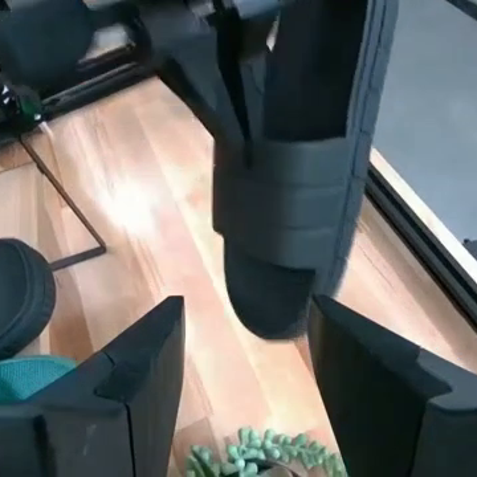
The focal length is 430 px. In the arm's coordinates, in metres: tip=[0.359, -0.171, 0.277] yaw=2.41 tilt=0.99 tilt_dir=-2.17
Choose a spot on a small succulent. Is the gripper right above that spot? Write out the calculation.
Small succulent: at (269, 448)
Spot straight below the gripper: (294, 469)
Offset right in the image ≈ -0.017 m
Offset up in the image ≈ 0.013 m
Image right, in the arm's axes = (cos(yaw), sin(yaw)) = (cos(2.41), sin(2.41)) = (-0.744, 0.668)
Image up, in the arm's axes = (-sin(yaw), cos(yaw)) = (-0.668, -0.744)
Move = offset right * image right + offset up * image up = -0.017 * (-0.744, 0.668) + 0.013 * (-0.668, -0.744) = (0.004, -0.021) m
New position = tip + move = (0.359, -0.171) + (0.004, -0.021) = (0.363, -0.192) m
Length of the move = sqrt(0.004^2 + (-0.021)^2) = 0.021 m
Lined up (within 0.02 m)? 0.021 >= 0.02, so no
